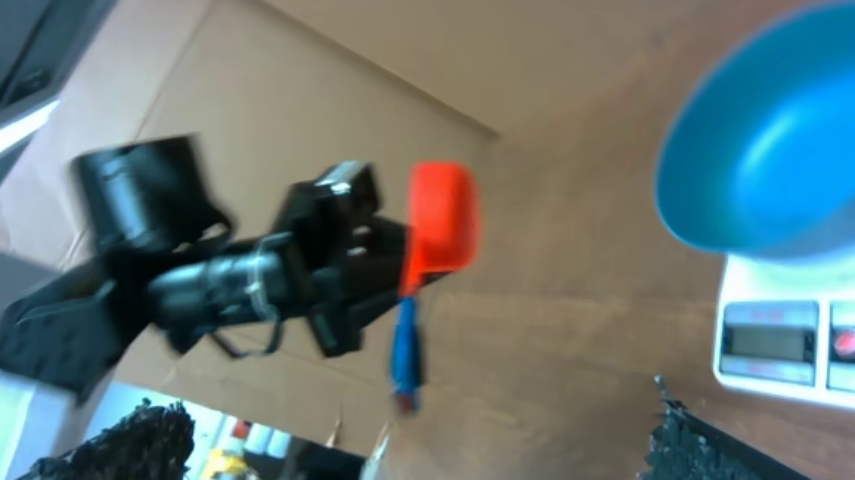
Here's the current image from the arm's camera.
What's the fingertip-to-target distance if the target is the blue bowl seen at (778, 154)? approx. 38.2 centimetres
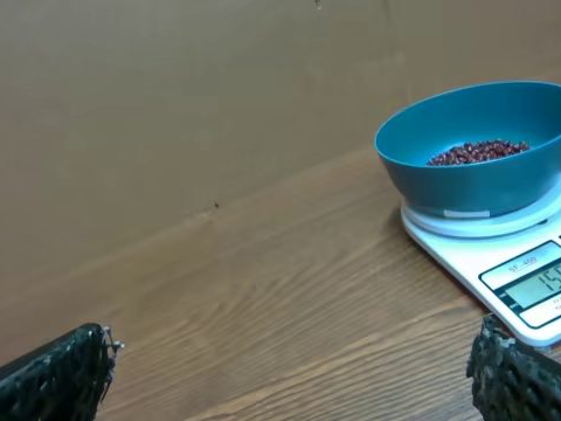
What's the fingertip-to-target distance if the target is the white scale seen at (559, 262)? approx. 26.3 centimetres
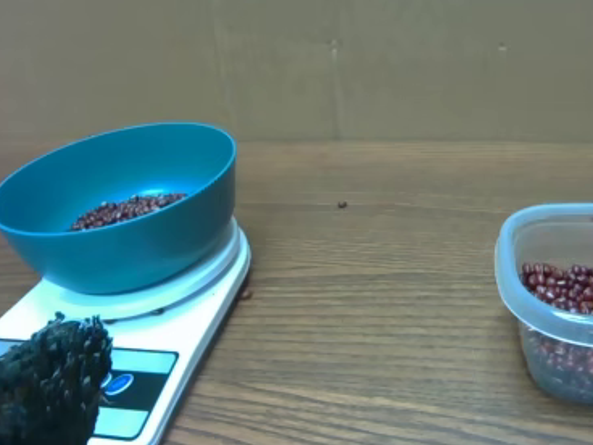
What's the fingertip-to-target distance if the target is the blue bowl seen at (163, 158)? approx. 39.8 centimetres
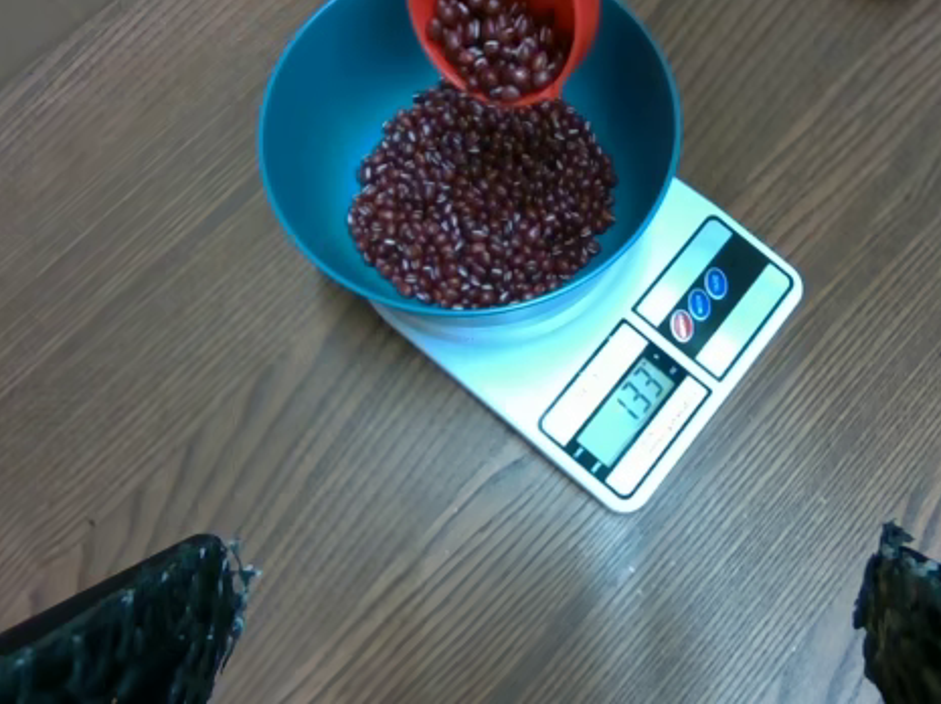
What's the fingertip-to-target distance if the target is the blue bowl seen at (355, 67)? approx. 27.4 centimetres
